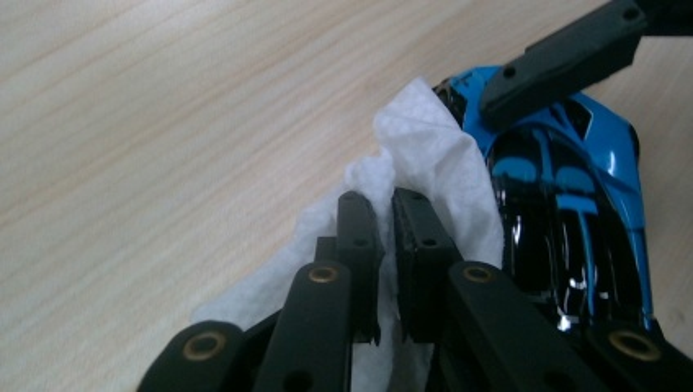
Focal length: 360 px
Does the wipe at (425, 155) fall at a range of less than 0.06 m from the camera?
No.
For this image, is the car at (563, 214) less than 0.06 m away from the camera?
No.
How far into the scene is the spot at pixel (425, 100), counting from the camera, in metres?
It's 0.105 m away.
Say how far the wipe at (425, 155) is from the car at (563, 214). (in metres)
Roughly 0.039 m in a straight line.
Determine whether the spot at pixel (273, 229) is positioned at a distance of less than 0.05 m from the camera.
No.
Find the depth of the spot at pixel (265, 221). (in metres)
0.115 m from the camera.
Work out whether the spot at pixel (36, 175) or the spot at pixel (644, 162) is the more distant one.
It would be the spot at pixel (644, 162).
